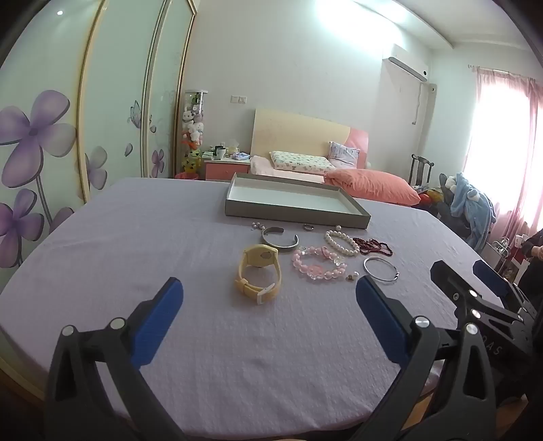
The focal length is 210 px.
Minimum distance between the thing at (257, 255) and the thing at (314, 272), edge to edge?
~3.1 centimetres
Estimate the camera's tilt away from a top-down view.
~62°
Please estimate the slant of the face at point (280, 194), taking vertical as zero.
~88°
